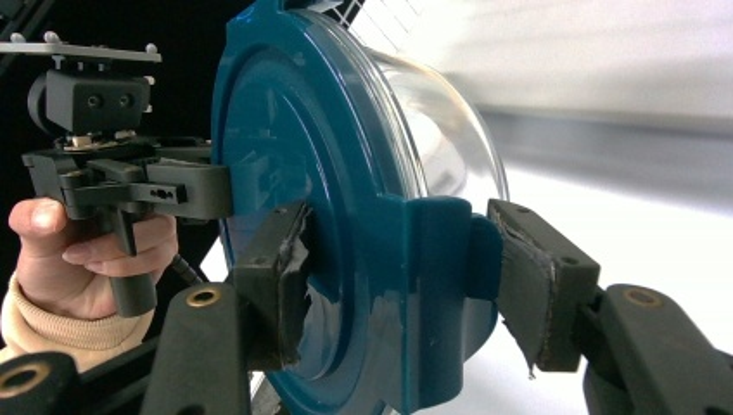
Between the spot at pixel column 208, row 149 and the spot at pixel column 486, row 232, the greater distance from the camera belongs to the spot at pixel column 208, row 149.
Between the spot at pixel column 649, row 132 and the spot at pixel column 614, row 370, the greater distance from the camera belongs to the spot at pixel column 649, row 132.
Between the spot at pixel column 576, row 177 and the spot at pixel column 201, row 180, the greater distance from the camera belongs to the spot at pixel column 576, row 177.
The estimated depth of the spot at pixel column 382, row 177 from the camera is 79 millimetres.
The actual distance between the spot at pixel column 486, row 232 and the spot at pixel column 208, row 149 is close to 186 millimetres.
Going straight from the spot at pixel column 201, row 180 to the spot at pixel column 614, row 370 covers 156 millimetres.
